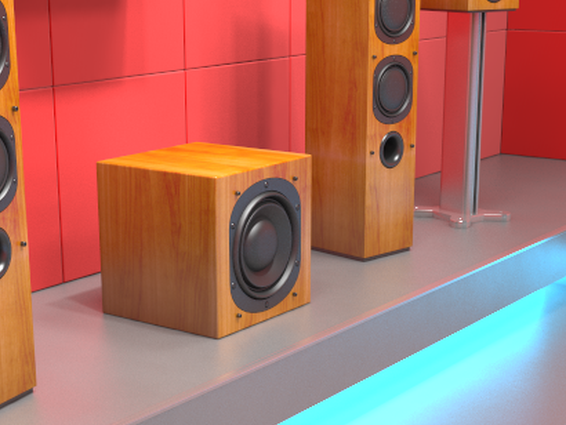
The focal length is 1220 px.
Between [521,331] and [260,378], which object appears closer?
[260,378]

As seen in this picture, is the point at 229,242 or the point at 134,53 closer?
the point at 229,242

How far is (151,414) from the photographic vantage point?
2.23 m

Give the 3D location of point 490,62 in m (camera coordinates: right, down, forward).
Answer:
(0.82, -0.59, 4.92)

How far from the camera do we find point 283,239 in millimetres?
2837

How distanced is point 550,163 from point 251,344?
2.55 metres

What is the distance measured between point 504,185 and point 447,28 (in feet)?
2.72

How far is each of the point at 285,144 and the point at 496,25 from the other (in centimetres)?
146

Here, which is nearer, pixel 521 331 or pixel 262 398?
pixel 262 398

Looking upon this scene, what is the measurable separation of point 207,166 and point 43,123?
1.70 feet

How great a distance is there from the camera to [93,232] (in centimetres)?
319

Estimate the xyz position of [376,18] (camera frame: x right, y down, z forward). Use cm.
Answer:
(24, -50, 322)

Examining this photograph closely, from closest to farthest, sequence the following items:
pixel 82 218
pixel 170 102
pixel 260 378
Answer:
1. pixel 260 378
2. pixel 82 218
3. pixel 170 102

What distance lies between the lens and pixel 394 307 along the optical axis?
2.92 m

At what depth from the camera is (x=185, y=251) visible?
2.68 m

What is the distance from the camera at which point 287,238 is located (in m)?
2.84

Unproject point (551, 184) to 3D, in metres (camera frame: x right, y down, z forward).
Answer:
(0.96, -0.10, 4.45)

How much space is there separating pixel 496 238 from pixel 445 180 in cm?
34

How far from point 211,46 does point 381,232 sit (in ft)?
2.35

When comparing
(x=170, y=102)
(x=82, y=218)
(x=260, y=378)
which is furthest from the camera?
(x=170, y=102)

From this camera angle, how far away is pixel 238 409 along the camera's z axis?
96.5 inches

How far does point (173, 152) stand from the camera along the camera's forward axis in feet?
9.55

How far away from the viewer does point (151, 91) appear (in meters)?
3.31
